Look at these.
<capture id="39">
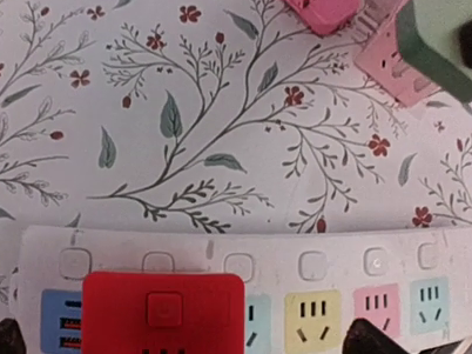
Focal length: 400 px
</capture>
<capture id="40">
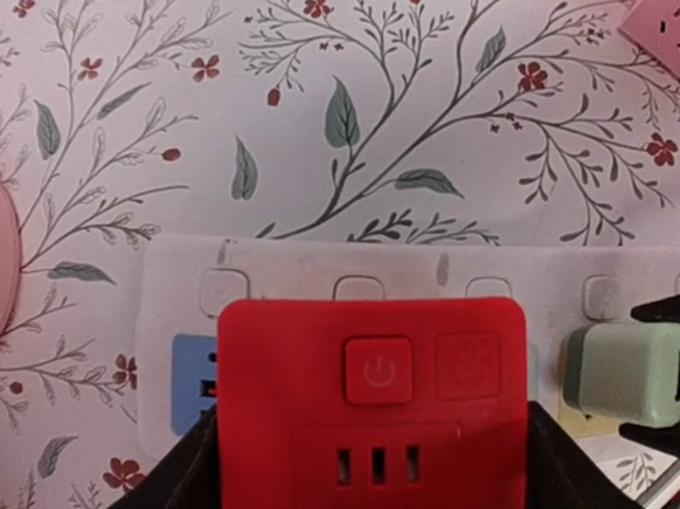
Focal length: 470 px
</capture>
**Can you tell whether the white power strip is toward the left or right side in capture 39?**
right

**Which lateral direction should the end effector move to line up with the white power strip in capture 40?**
right

